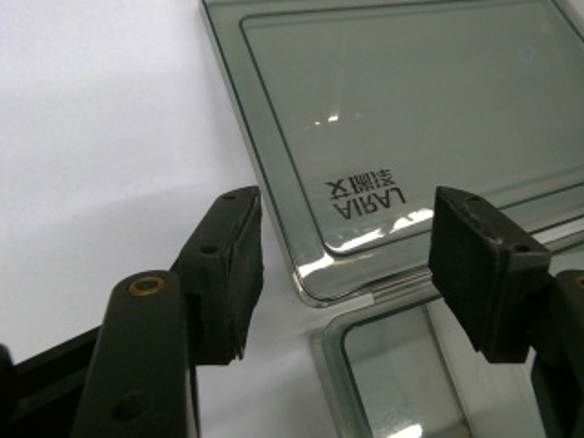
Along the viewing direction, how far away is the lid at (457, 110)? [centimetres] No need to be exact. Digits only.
16
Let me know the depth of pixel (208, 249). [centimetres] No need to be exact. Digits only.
8
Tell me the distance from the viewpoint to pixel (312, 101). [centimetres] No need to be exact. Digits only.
15
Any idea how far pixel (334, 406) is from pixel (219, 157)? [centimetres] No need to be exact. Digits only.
10
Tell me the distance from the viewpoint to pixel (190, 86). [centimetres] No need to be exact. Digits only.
15
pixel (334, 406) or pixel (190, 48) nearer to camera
pixel (334, 406)
